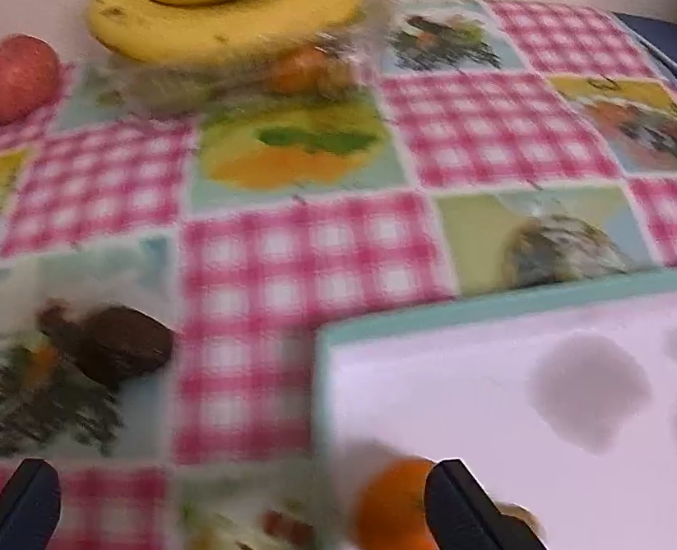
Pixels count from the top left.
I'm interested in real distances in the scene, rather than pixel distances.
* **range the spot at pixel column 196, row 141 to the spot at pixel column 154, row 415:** 17.0 cm.
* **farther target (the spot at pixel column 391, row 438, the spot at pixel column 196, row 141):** The spot at pixel column 196, row 141.
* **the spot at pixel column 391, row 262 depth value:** 22.5 cm.
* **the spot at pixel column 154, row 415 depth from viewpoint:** 19.2 cm.
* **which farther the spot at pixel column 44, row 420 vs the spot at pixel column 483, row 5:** The spot at pixel column 483, row 5.
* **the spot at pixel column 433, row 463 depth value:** 15.1 cm.
